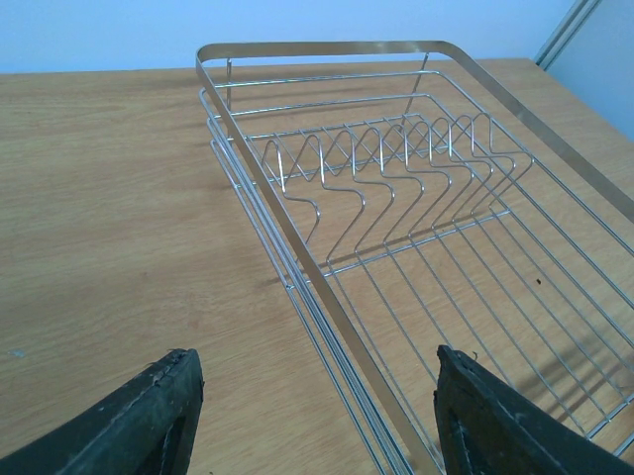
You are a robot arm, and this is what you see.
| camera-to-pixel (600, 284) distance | 42.8cm |
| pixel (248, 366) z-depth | 27.6cm |
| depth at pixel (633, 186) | 58.2cm |
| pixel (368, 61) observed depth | 60.8cm |
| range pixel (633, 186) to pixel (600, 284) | 25.9cm |
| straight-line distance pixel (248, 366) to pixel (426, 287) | 18.0cm |
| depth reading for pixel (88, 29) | 39.9cm |
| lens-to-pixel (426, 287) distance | 36.2cm |
